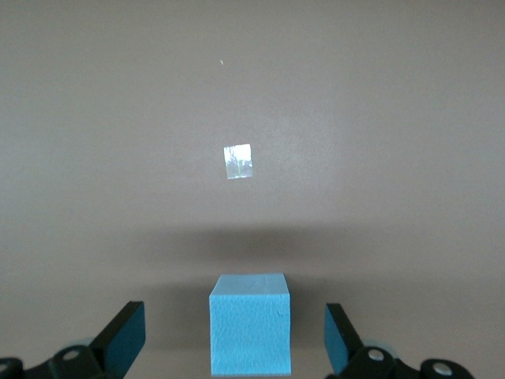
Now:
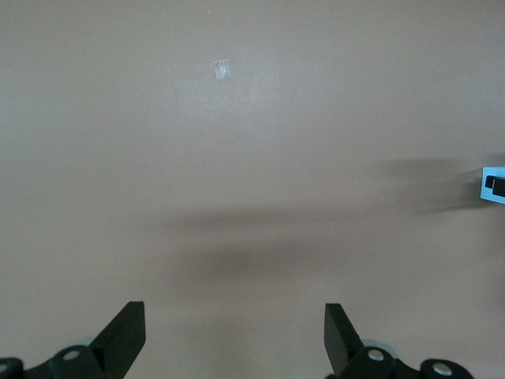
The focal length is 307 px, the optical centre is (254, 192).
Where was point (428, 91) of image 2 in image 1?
out of view
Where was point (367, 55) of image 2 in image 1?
out of view
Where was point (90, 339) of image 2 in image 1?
on the gripper
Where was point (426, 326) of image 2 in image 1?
out of view
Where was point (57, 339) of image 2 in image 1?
out of view
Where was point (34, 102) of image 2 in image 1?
out of view
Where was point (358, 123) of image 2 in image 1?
[485, 282]
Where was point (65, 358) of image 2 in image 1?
on the gripper
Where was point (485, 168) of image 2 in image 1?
out of view
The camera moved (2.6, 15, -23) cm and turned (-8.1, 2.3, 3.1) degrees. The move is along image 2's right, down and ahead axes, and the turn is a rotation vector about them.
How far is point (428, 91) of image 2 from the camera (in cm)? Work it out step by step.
Match in image 1: out of view, so can't triangulate
Depth ≈ 51.7 cm
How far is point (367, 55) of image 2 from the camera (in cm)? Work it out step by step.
Match in image 1: out of view, so can't triangulate
Depth ≈ 50.4 cm
